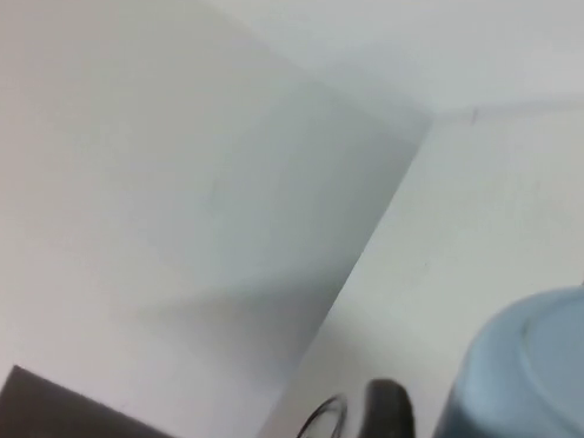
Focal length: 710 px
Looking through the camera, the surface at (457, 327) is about 34 inches away.
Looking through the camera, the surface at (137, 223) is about 48 inches away.
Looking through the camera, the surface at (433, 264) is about 40 inches away.
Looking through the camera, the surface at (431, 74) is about 42 inches away.
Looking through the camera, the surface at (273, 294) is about 51 inches away.
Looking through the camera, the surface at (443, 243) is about 40 inches away.
